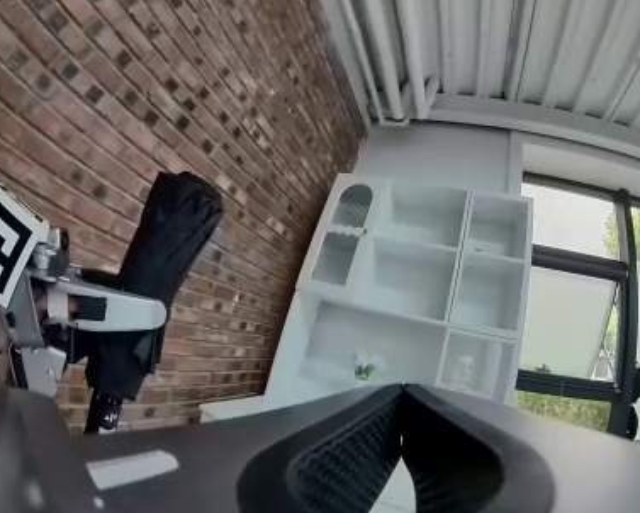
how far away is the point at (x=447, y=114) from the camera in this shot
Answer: 146.8 centimetres
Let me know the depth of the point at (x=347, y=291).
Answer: 108.2 centimetres
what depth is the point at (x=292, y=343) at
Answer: 122.6 centimetres
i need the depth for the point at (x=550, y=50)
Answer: 83.0 centimetres
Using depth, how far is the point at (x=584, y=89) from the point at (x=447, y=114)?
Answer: 94.7 centimetres
